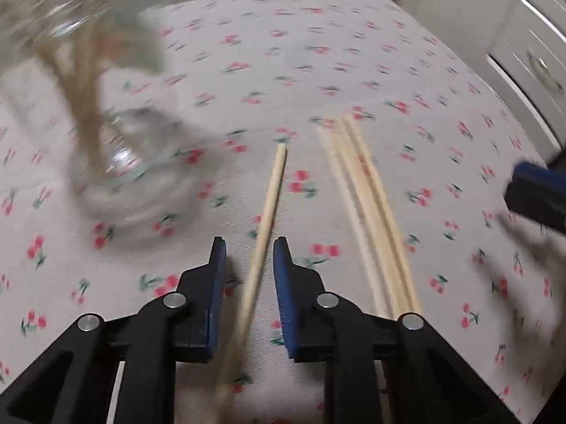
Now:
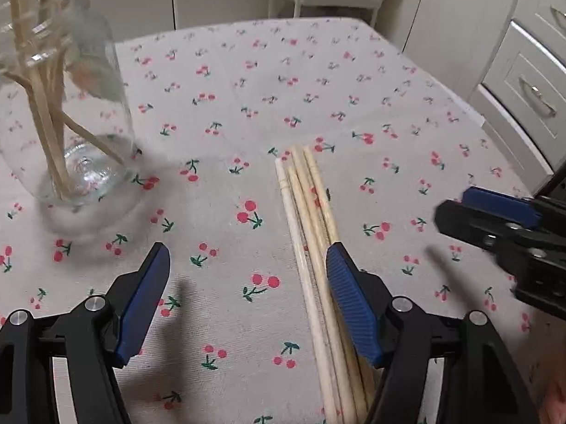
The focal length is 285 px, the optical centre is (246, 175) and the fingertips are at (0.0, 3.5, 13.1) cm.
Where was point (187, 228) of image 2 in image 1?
[240, 201]
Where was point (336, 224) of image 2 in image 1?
[386, 191]
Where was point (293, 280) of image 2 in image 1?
[353, 248]
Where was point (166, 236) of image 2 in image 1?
[219, 211]
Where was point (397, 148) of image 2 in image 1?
[430, 117]
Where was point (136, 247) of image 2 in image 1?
[188, 226]
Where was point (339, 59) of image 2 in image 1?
[364, 29]
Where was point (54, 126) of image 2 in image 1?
[86, 101]
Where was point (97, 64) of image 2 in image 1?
[135, 33]
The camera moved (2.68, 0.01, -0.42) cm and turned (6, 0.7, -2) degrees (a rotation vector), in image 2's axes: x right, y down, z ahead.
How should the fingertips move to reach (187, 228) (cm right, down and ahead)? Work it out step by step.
Match in image 1: (240, 201)
Lens distortion: small
Without the rotation = (240, 201) rotated by (-6, -0.7, 2) degrees = (235, 231)
Disparity in x = 235 - 187 = 48 px
Pixels from centre = 235 - 246 = -11 px
Depth = (focal length · move right - pixels from centre · move ahead) / disparity = (285 · 2.68 - (-11) · (-0.42)) / 48 = (763.8 - 4.62) / 48 = 759.18 / 48 = 15.8 cm
Right of the camera ≈ -3.3 cm
Down from the camera ≈ 3.1 cm
From the fingertips = (right, down, depth) - fingertips = (-3.3, 3.1, 15.8) - (0.0, 3.5, 13.1) = (-3.3, -0.4, 2.7) cm
Between the fingers? no
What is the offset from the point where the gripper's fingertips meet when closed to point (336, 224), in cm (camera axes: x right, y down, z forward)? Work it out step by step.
Match in image 1: (386, 191)
Lens distortion: too large to triangulate
Depth by eye ≈ 15.7 cm
Right of the camera ≈ 5.2 cm
Down from the camera ≈ 2.9 cm
From the fingertips = (right, down, depth) - fingertips = (5.2, 2.9, 15.7) - (0.0, 3.5, 13.1) = (5.2, -0.6, 2.6) cm
Between the fingers? no
